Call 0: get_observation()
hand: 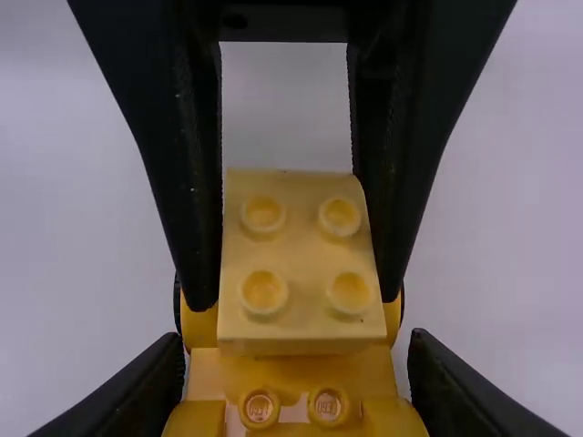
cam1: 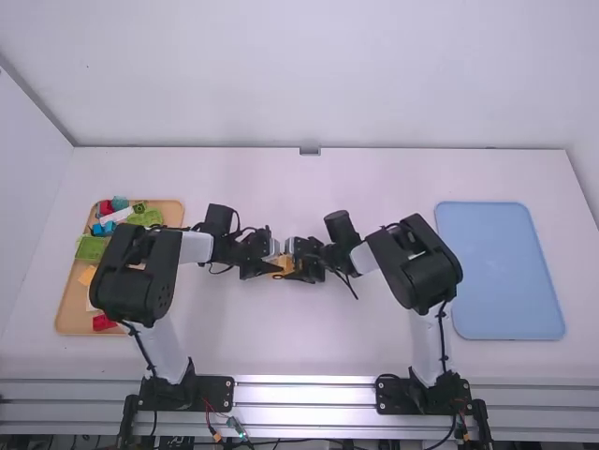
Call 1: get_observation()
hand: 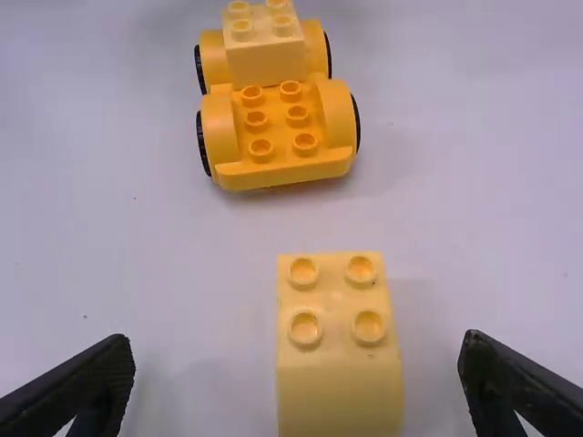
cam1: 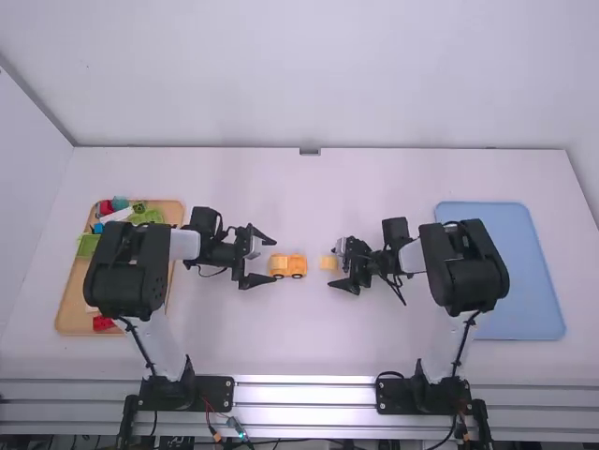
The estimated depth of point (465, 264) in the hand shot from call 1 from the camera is 12.9 cm.
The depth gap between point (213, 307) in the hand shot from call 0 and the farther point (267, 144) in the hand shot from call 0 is 7.0 cm.
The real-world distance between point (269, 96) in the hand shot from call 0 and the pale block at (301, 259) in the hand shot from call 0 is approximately 12.2 cm.
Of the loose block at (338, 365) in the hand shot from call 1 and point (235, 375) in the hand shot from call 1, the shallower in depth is the loose block at (338, 365) in the hand shot from call 1.
